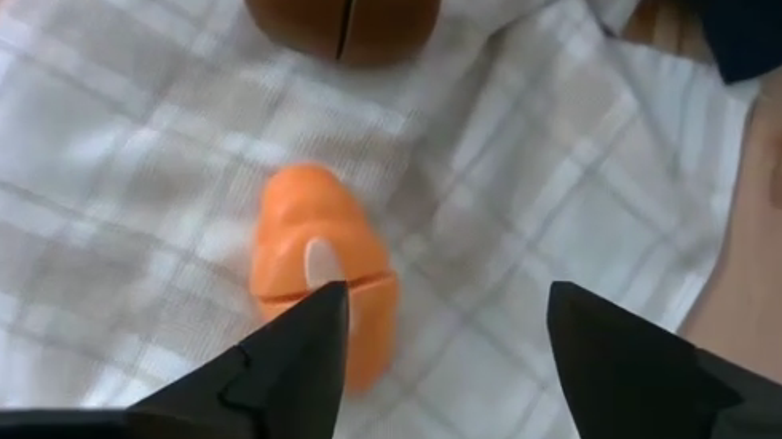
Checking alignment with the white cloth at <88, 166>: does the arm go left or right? left
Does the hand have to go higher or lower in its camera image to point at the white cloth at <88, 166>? up
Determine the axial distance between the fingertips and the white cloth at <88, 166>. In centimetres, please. 6.6 centimeters
